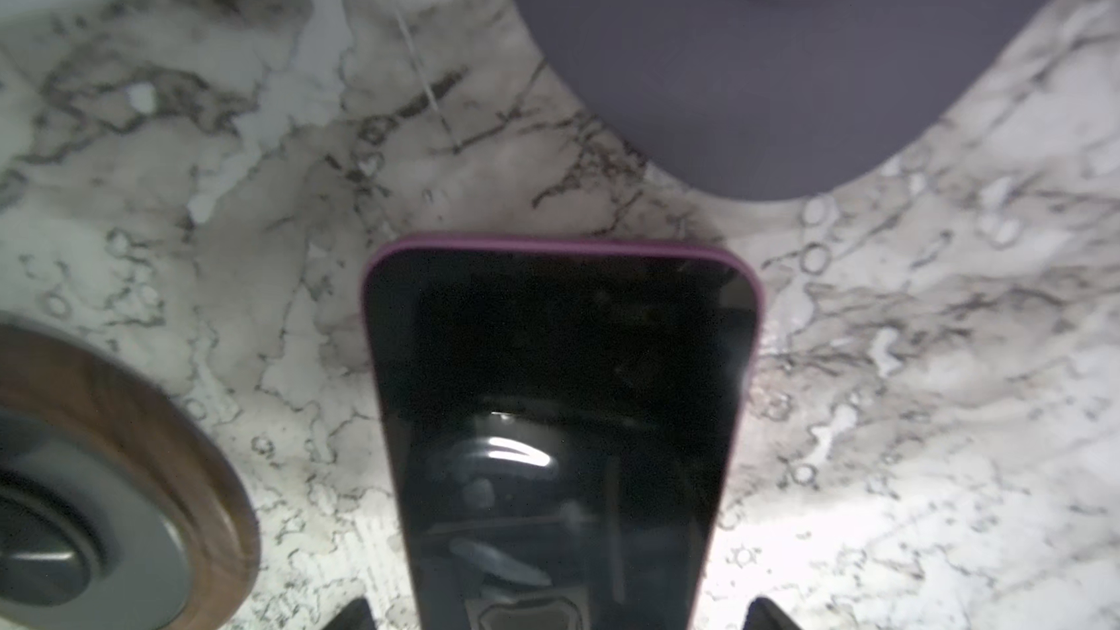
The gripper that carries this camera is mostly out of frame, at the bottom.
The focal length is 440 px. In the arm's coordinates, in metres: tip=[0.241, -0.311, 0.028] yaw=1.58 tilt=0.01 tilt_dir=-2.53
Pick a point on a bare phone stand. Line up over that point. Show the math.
Bare phone stand: pixel (60, 488)
Going straight down, the gripper lands at: (551, 570)
Error right in the image: about -0.109 m
Error up in the image: about 0.022 m
Image right, in the arm's axes = (cos(yaw), sin(yaw)) = (cos(1.58), sin(1.58)) = (-0.009, 1.000)
Image up, in the arm's axes = (-sin(yaw), cos(yaw)) = (-1.000, -0.009)
Move = error right * image right + error up * image up = -0.109 * (-0.009, 1.000) + 0.022 * (-1.000, -0.009) = (-0.021, -0.109) m
Target = tip + move = (0.241, -0.311) + (-0.021, -0.109) = (0.220, -0.420) m
Distance to move = sqrt((-0.021)^2 + (-0.109)^2) = 0.111 m
Lined up before moving (within 0.02 m)? 0.111 >= 0.02, so no
